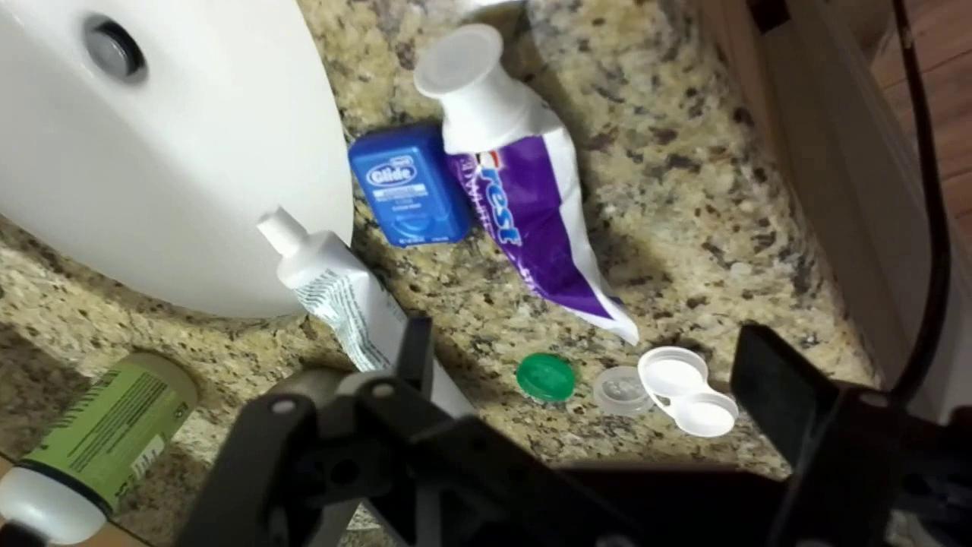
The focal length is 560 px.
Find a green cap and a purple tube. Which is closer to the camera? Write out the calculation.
Green cap: pixel (546, 378), depth ≈ 30.9 cm
Purple tube: pixel (531, 212), depth ≈ 21.4 cm
Comparison: 21.4 < 30.9
Closer to the camera: purple tube
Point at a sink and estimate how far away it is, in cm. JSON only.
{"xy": [190, 190], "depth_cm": 32.1}
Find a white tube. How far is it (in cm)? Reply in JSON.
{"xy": [345, 293], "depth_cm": 27.4}
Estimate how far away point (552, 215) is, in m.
0.217
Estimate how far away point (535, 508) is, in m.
0.077
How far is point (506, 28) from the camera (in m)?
0.192
